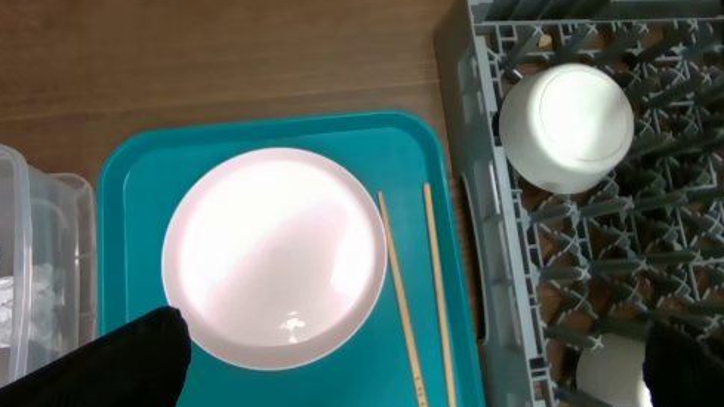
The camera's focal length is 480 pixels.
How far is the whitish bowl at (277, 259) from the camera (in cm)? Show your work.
Actual size ≈ 18.7 cm
Edge pixels: (215, 169), (336, 347)
Apparent size = √((336 - 215)² + (347 - 169)²) = 215 px
Depth = focal length · actual size / apparent size = 480 · 18.7 / 215 = 41.7 cm
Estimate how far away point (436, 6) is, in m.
0.514
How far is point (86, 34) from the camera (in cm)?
44.9
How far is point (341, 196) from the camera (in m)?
0.445
